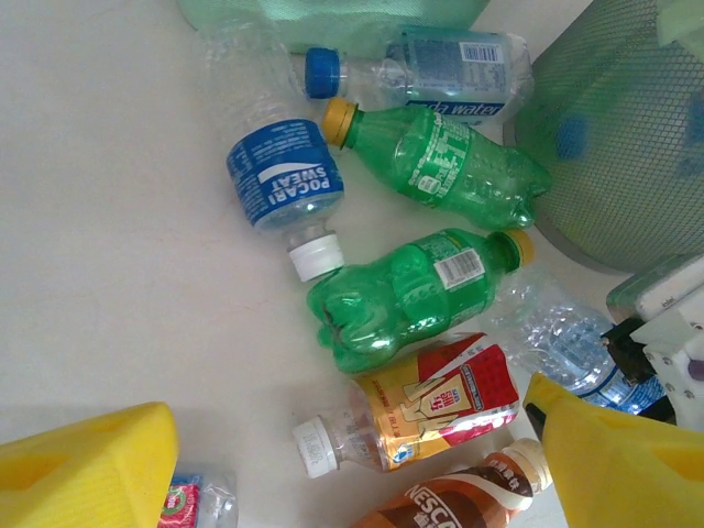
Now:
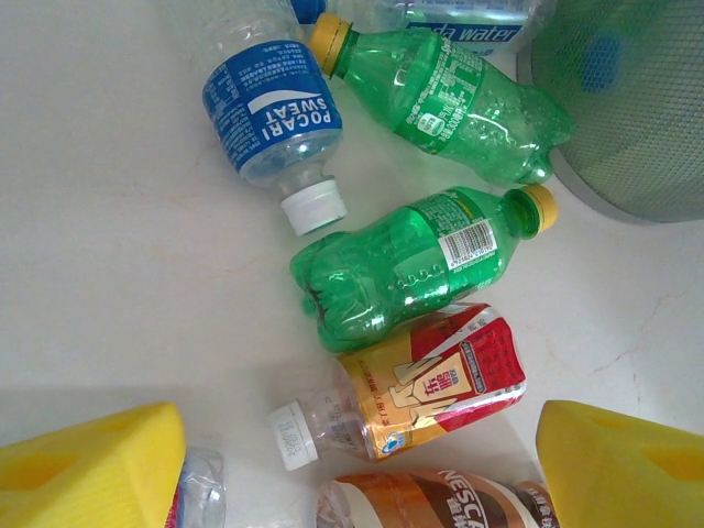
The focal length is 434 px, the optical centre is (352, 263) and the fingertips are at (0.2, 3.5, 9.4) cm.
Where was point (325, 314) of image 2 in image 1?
[340, 332]
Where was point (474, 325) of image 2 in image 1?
[473, 350]
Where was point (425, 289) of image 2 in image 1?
[425, 314]
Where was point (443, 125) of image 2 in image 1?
[440, 185]
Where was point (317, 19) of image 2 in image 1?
[329, 101]
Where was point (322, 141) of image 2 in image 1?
[327, 202]
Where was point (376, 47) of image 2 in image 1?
[380, 123]
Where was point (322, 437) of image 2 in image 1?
[341, 448]
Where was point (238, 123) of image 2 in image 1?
[251, 190]
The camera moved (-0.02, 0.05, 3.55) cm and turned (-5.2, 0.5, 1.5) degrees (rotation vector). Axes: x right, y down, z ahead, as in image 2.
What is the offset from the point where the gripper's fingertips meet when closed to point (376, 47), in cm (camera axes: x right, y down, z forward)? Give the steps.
Same point in image 1: (380, 123)
Lens distortion: small
With the camera's turn undone = (380, 123) rotated by (5.2, -0.5, -1.5) degrees = (373, 77)
Disparity in y = 77 - 47 = 30 px
Pixels from centre = 77 - 263 = -186 px
Depth = (focal length × move down - pixels from centre × move ahead) / disparity = (434 × 0.05 - (-186) × 3.55) / 30 = (21.7 - (-660.3)) / 30 = 682 / 30 = 22.7 cm
Right of the camera = (x - centre x) × depth / focal length = (376 - 352) × 22.7 / 434 = 1.3 cm
Down from the camera = (y - centre y) × depth / focal length = (47 - 263) × 22.7 / 434 = -11.3 cm
From the fingertips = (right, down, depth) - fingertips = (1.3, -11.3, 22.7) - (0.2, 3.5, 9.4) = (1.1, -14.8, 13.3) cm
If I closed now, would that point be between the fingertips? no
